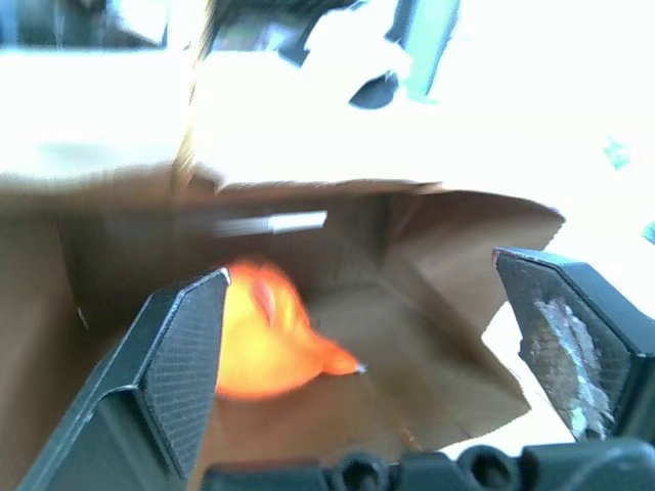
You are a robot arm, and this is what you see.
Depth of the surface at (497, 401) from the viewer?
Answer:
It's about 9.3 in away.
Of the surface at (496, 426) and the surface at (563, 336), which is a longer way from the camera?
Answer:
Looks like the surface at (496, 426).
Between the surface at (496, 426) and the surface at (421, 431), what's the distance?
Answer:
About 1.7 in apart.
